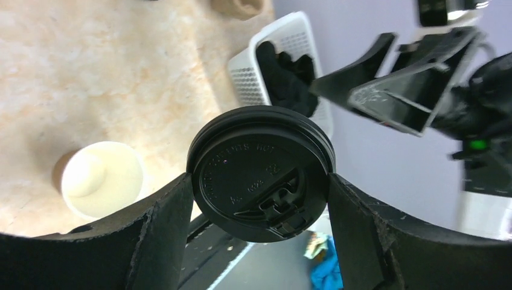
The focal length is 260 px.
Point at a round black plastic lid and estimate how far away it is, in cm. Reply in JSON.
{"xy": [260, 163], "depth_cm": 13.5}
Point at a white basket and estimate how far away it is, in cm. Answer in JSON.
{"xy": [296, 38], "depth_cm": 65.6}
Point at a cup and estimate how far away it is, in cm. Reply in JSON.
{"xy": [102, 177], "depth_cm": 37.1}
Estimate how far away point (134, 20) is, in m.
0.402
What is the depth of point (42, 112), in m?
0.315
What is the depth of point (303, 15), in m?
0.617
